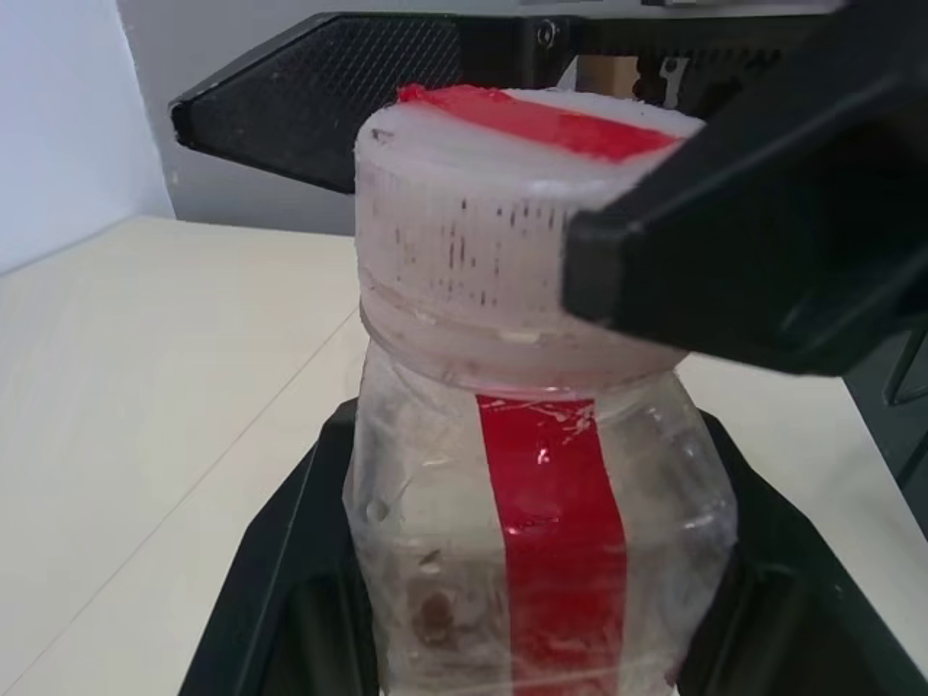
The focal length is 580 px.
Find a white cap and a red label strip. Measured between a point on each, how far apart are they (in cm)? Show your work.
White cap: pixel (490, 260), depth ≈ 5.5 cm
Red label strip: pixel (561, 637), depth ≈ 6.0 cm
Gap across the image ≈ 4.0 cm
Depth gap = 6.0 - 5.5 = 0.5 cm
Distance = √(gap across the image² + depth gap²) = √(4.0² + 0.5²) = 4.0 cm
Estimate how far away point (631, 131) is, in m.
0.062
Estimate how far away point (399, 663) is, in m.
0.062
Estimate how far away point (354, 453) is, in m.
0.067
